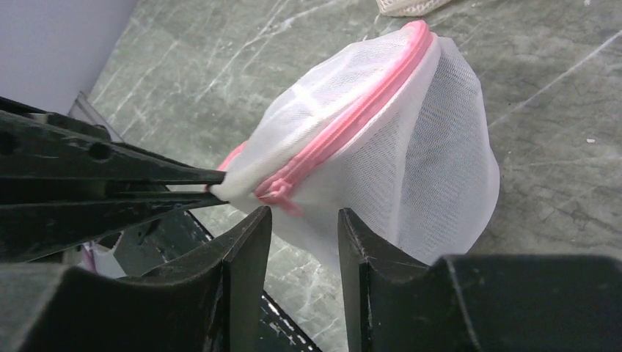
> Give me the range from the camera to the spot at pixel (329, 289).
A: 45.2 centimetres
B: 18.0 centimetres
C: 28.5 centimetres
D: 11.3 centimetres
C: 28.5 centimetres
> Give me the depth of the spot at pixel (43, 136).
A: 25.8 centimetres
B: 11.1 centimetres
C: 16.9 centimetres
B: 11.1 centimetres
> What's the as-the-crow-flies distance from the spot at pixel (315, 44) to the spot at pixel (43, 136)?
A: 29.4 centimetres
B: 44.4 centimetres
A: 29.4 centimetres
